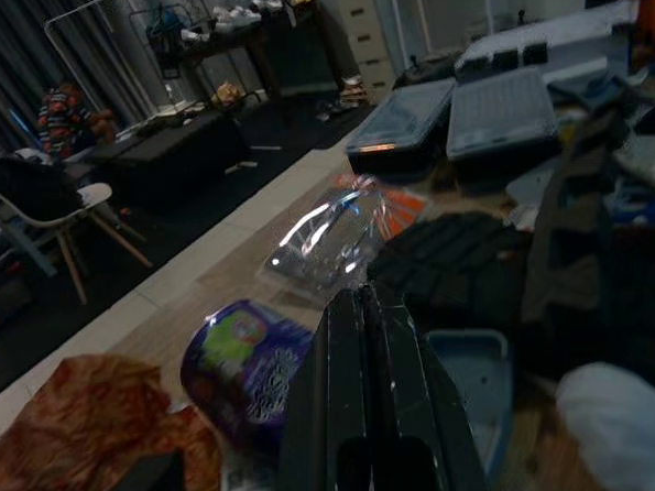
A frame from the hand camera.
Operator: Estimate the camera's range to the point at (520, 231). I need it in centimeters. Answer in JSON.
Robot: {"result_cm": 26.9}
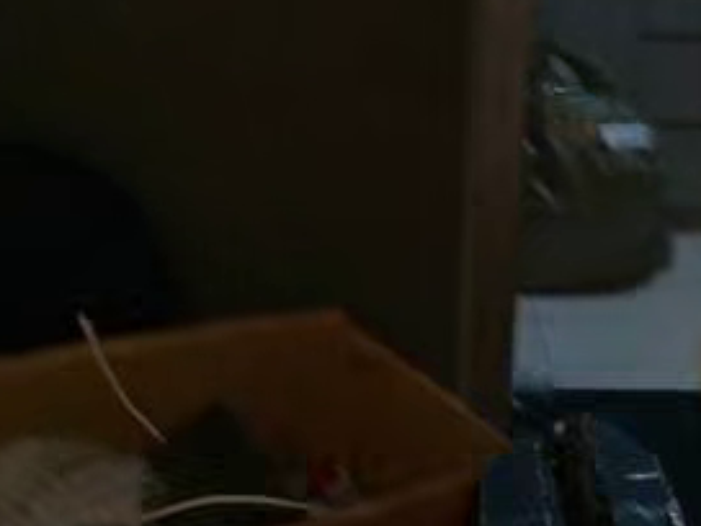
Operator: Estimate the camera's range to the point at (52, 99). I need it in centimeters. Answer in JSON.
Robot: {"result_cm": 94.4}
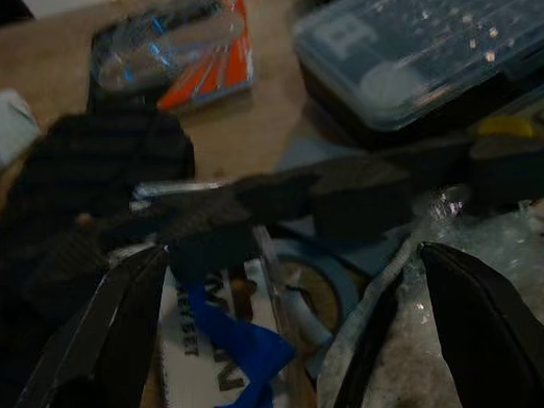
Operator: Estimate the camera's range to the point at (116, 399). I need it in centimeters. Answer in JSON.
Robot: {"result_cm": 7.3}
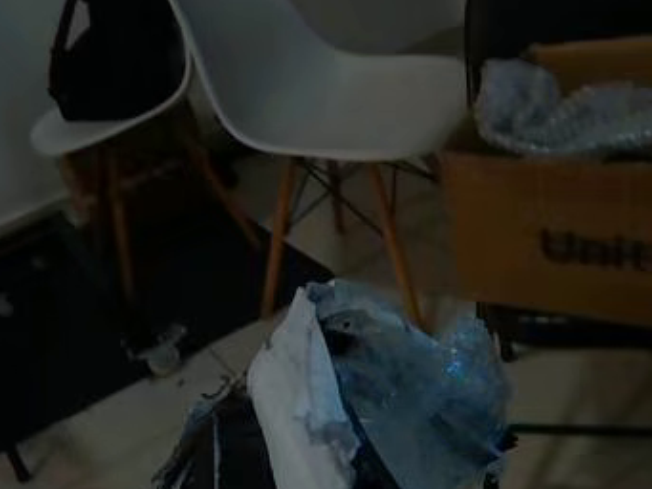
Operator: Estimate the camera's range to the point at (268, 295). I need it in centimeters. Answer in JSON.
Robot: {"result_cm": 152.9}
